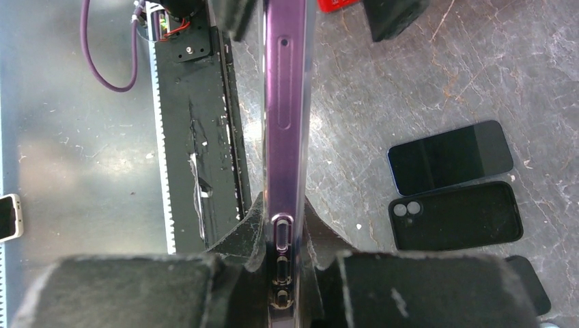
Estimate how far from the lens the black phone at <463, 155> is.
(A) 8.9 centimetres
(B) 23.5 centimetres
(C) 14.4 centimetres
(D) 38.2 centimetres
D
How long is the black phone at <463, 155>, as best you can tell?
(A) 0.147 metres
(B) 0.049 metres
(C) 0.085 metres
A
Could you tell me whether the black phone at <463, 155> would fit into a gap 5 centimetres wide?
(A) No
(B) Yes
A
